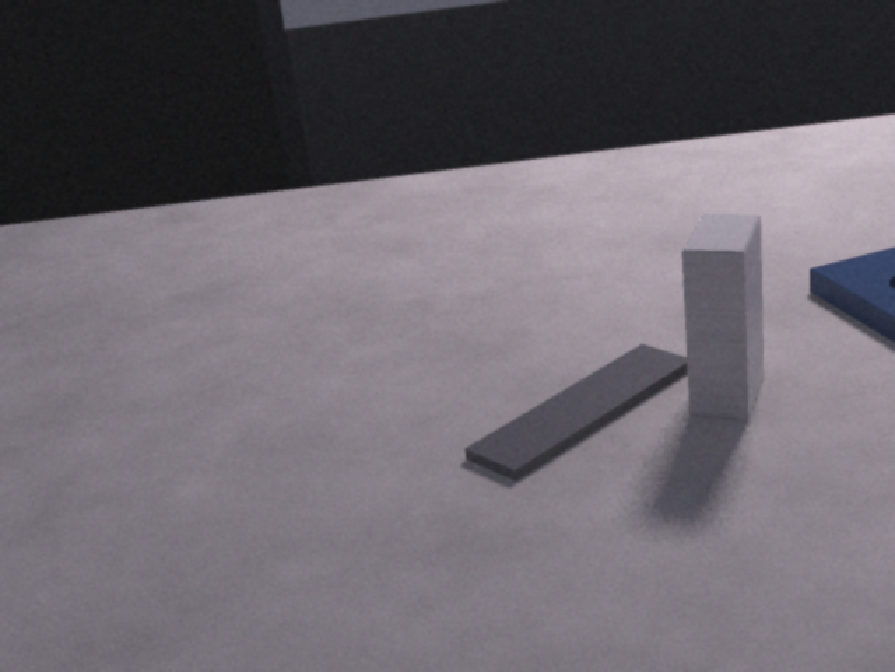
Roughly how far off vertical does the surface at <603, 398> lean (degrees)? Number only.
90

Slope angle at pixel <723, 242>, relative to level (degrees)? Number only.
0

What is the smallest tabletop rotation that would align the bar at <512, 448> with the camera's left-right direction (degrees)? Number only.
43

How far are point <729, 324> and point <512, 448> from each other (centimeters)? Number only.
9.4

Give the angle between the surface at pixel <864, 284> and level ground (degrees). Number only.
0

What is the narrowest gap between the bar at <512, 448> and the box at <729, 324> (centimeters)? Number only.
0.7

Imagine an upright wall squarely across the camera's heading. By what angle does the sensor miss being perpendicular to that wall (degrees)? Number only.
65

